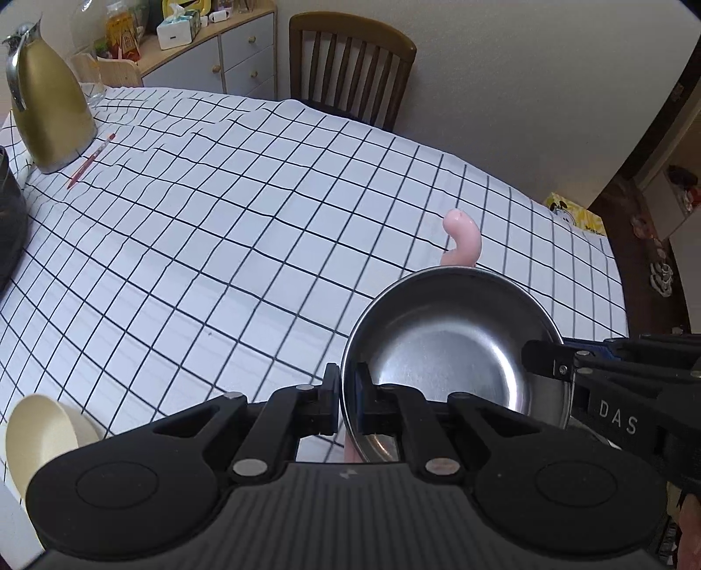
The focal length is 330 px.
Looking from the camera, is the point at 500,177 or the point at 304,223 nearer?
the point at 304,223

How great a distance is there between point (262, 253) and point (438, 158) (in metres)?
0.290

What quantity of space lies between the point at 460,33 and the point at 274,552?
107.1 centimetres

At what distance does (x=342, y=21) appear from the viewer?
73.8cm

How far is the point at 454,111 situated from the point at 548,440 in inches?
43.54

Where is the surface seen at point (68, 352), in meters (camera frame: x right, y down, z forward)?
(-0.295, 0.064, 0.248)

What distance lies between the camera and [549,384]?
0.494 feet

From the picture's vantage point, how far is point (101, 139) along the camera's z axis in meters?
0.406

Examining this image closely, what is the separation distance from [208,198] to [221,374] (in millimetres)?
211

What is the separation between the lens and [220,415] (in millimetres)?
79

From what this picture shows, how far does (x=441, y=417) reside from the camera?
0.091 metres

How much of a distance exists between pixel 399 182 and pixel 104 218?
392 millimetres

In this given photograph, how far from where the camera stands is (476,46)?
2.292ft

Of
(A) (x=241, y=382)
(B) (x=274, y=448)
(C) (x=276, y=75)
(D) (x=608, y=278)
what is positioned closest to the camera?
(B) (x=274, y=448)

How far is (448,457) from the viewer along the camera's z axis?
0.061 m

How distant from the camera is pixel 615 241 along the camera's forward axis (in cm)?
149.8

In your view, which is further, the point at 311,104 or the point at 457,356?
the point at 311,104

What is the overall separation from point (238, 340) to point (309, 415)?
0.679 ft

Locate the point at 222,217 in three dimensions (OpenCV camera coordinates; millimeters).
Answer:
(-142, -84, 347)

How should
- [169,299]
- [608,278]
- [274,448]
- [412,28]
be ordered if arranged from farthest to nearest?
[412,28]
[608,278]
[169,299]
[274,448]

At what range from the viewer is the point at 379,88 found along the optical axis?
2.860 ft

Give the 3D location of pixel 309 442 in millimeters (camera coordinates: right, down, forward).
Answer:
(-31, 124, 249)

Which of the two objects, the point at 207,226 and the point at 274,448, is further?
the point at 207,226
